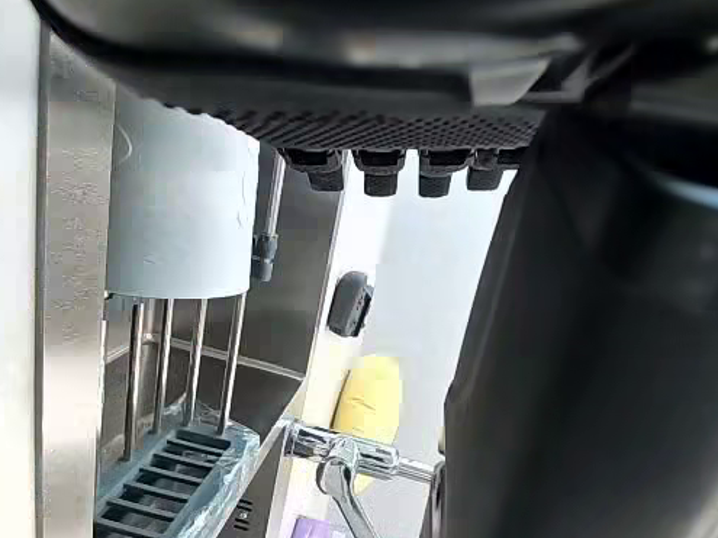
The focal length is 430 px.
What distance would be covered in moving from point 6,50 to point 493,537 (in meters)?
0.129

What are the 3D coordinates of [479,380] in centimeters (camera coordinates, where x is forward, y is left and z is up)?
(6.2, -1.8, -1.7)

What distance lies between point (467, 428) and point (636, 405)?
0.083 feet

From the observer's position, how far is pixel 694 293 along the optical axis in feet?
0.135

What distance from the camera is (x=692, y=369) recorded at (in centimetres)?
4.4

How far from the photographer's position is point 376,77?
52 mm

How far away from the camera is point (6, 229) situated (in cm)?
10.2

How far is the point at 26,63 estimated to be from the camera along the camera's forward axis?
97mm

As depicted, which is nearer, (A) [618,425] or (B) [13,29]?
(A) [618,425]

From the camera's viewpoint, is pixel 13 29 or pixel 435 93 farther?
pixel 13 29

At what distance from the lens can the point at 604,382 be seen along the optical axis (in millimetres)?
48

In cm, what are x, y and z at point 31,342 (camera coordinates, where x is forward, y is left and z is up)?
(11.3, 8.0, -1.8)

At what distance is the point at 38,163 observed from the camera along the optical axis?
10.5 cm

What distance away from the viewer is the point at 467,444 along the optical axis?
6.6cm

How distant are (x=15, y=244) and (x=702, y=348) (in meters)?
0.131

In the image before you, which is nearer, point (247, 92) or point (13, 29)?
point (247, 92)
